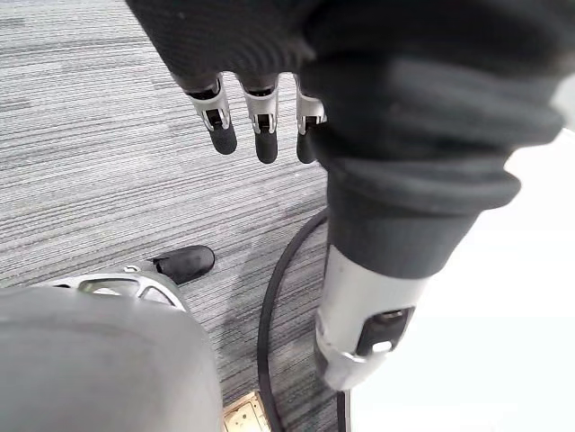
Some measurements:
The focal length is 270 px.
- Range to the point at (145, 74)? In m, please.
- 0.597 m
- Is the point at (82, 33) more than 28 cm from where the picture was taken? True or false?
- true
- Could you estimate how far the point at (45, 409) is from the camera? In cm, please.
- 9.0 cm
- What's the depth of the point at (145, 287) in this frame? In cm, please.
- 23.0 cm
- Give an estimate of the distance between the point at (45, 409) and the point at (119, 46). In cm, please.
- 73.8 cm
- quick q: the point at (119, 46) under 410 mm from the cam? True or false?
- false
